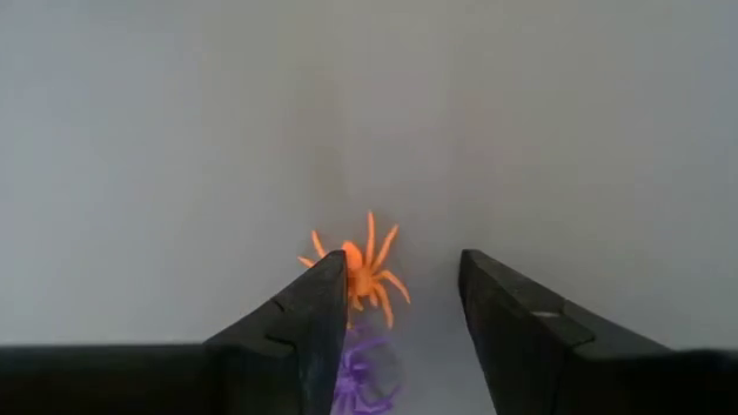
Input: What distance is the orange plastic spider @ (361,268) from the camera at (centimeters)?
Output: Roughly 11.1 cm.
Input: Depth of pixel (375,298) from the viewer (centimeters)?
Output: Roughly 11.0 cm.
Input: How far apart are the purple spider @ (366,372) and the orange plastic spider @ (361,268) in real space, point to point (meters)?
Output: Roughly 0.030 m.
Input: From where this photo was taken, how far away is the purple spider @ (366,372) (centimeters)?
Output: Roughly 11.0 cm.
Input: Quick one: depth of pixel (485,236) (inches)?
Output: Roughly 4.3 in.
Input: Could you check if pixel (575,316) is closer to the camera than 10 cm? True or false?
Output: True.
